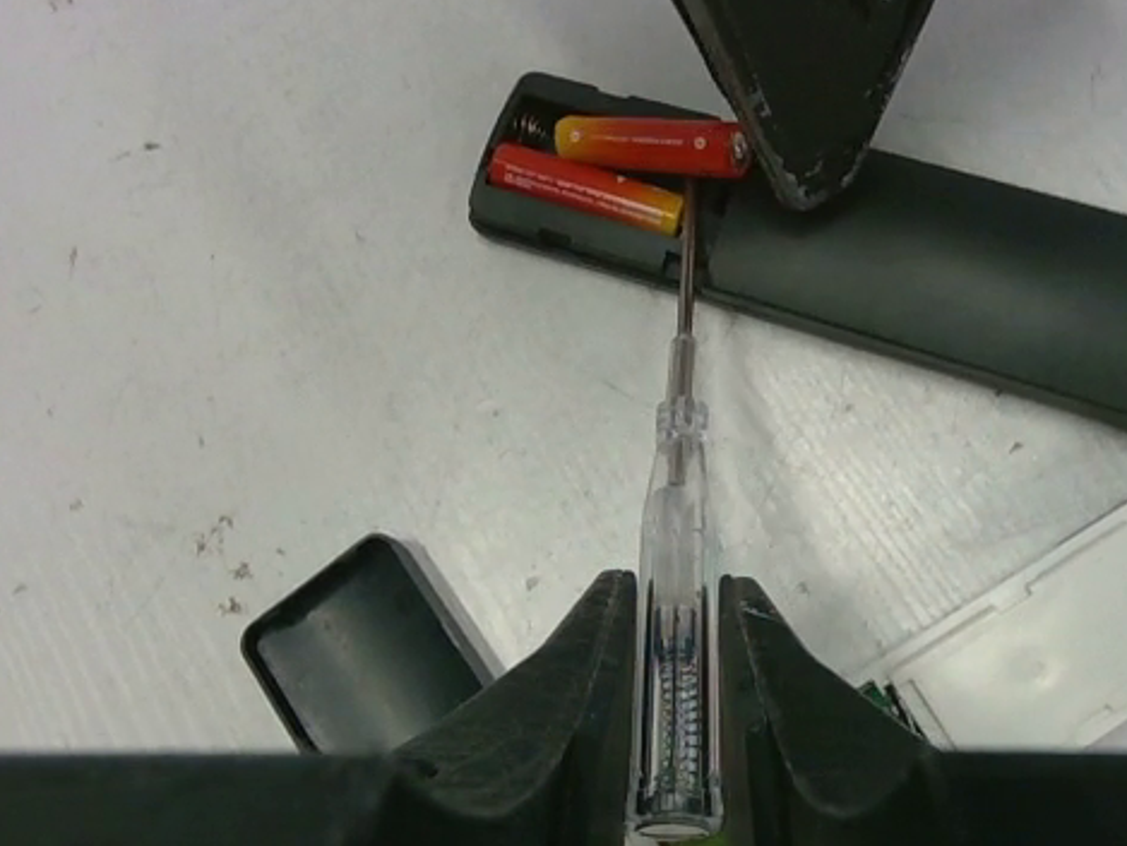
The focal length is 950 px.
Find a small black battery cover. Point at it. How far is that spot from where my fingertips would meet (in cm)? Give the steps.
Where the fingertips would meet: at (675, 602), depth ≈ 14.9 cm
Small black battery cover: at (366, 642), depth ≈ 18.8 cm
Forward = object depth − fingertip depth = 18.8 − 14.9 = 3.9 cm
Right of the fingertips ≈ -6.2 cm
Down from the fingertips ≈ 1.3 cm
Distance = √(forward² + right² + down²) = √(3.9² + (-6.2)² + 1.3²) = 7.4 cm
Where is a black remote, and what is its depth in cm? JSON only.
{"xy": [988, 279], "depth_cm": 17.9}
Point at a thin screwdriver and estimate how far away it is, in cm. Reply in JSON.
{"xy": [678, 513], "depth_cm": 14.3}
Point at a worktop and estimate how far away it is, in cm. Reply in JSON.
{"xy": [222, 342], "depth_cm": 21.2}
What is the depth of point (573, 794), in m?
0.07
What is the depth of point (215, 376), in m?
0.21
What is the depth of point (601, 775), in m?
0.08
